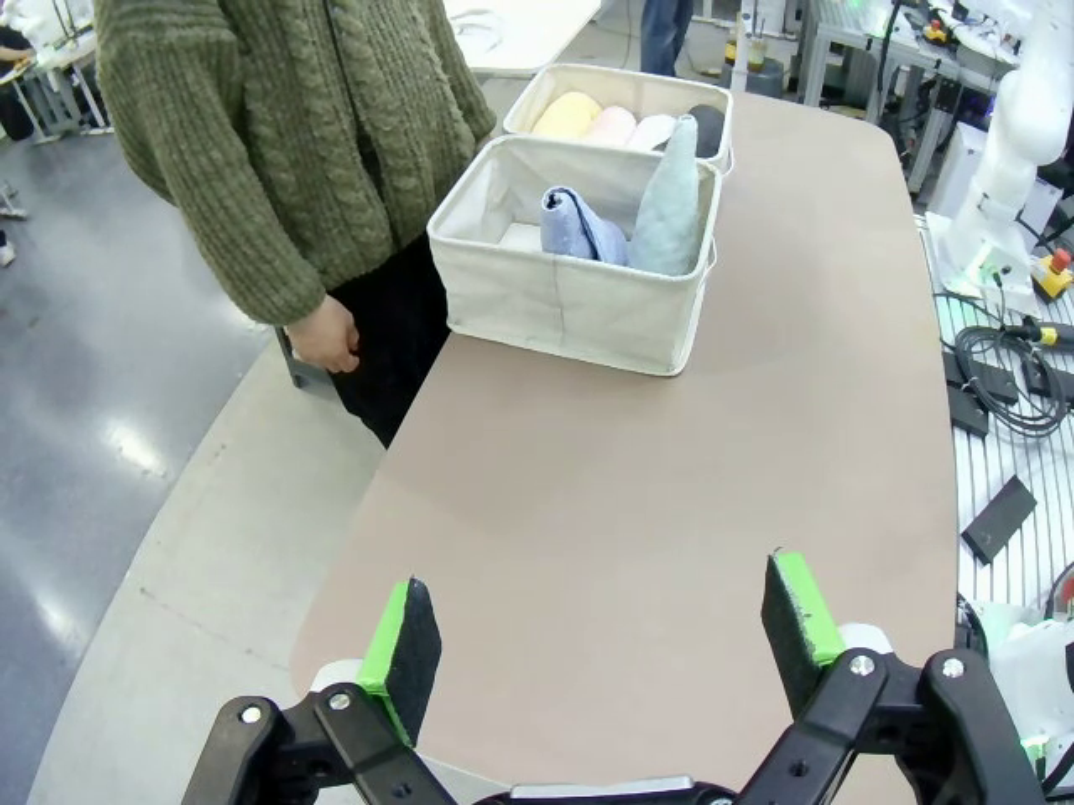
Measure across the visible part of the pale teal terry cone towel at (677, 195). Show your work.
True span ≈ 5.7 cm
Edges: (645, 192), (699, 198)
Span in pixels = √((699 - 645)² + (198 - 192)²) = 54 px
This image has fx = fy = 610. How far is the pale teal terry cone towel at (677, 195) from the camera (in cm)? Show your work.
Depth = focal length · true span / span in pixels = 610 · 5.7 / 54 = 64.4 cm
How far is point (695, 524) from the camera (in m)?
0.55
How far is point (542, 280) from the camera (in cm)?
58.3
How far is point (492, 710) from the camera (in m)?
0.46
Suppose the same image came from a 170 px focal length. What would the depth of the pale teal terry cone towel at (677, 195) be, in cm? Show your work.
Depth = focal length · true span / span in pixels = 170 · 5.7 / 54 = 17.9 cm
